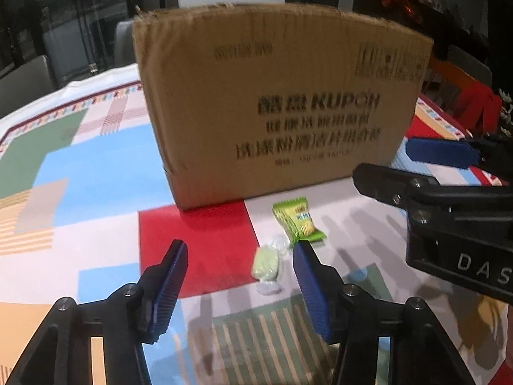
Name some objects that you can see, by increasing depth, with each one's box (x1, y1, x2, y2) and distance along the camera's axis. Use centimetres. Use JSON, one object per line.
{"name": "brown cardboard box", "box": [133, 4, 432, 209], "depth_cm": 13.8}
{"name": "green wrapped candy", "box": [251, 246, 279, 281], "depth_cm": 16.0}
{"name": "red cloth", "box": [138, 201, 258, 298], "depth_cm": 18.5}
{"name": "green snack packet", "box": [272, 197, 326, 243], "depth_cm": 18.6}
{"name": "gray chair", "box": [114, 20, 136, 67], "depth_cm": 67.2}

